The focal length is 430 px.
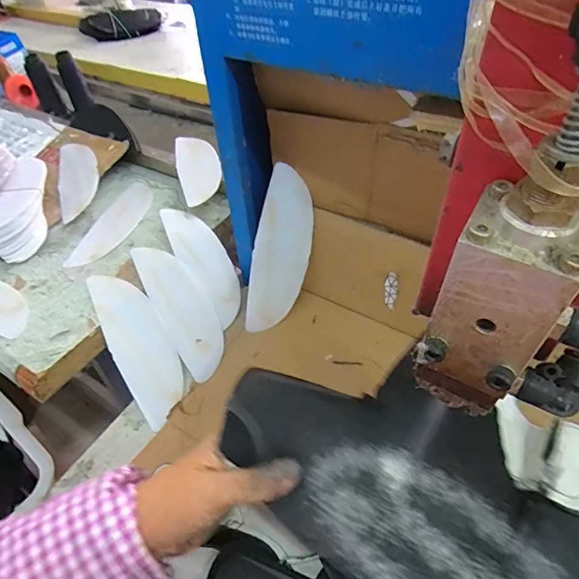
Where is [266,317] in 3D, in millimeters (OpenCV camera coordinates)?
(-32, 38, 583)

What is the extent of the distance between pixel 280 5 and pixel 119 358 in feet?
1.383

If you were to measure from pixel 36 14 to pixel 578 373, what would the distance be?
1.425 metres

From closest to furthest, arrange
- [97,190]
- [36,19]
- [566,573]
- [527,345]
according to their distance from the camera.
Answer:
[527,345]
[566,573]
[97,190]
[36,19]

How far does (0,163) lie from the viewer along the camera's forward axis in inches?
26.35

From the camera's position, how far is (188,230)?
2.158 feet

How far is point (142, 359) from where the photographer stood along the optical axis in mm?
541

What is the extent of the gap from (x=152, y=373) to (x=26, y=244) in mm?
303

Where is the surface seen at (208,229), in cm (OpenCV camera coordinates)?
(-12.7, -9.4, 67.2)

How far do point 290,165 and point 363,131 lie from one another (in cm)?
11.6

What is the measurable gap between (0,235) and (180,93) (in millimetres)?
528

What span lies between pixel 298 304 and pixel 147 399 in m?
0.232

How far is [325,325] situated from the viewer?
59.1cm

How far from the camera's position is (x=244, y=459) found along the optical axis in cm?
28.7

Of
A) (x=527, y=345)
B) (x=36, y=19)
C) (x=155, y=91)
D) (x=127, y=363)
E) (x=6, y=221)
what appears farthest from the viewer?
(x=36, y=19)

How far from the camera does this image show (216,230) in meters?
0.677

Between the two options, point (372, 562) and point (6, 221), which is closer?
point (372, 562)

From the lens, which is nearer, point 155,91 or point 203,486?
point 203,486

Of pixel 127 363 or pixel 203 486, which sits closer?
pixel 203 486

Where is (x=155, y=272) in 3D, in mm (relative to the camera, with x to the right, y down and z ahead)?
(-186, -24, 593)

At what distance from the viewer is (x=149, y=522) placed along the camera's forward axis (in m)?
0.266

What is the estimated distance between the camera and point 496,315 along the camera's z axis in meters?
0.137

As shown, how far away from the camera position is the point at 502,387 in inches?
5.78
